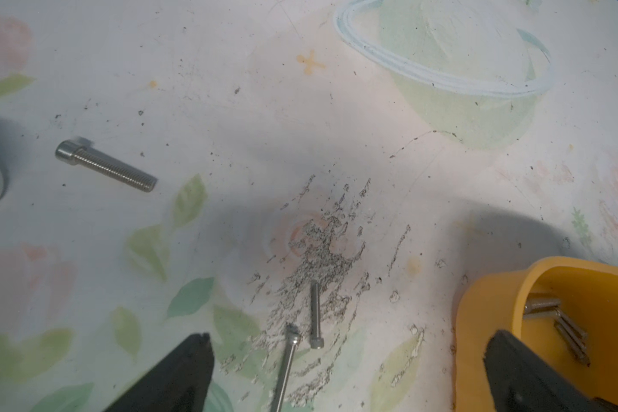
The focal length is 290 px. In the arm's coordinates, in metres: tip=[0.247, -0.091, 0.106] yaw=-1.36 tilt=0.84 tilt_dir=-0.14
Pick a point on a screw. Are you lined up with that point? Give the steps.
Screw: at (71, 152)
Where the gripper would land if lowered straight down: (291, 304)
Error right in the image ≈ -0.131 m
Error up in the image ≈ 0.080 m
Image right, in the arm's axes = (cos(yaw), sin(yaw)) = (cos(-1.36), sin(-1.36)) = (0.209, -0.978)
Image up, in the arm's axes = (-sin(yaw), cos(yaw)) = (0.978, 0.209)
Move = error right * image right + error up * image up = -0.131 * (0.209, -0.978) + 0.080 * (0.978, 0.209) = (0.051, 0.145) m
Target = tip + move = (0.247, -0.091) + (0.051, 0.145) = (0.298, 0.054) m
Length of the move = sqrt(0.051^2 + 0.145^2) = 0.154 m
Lined up (within 0.02 m)? 0.154 >= 0.02, so no
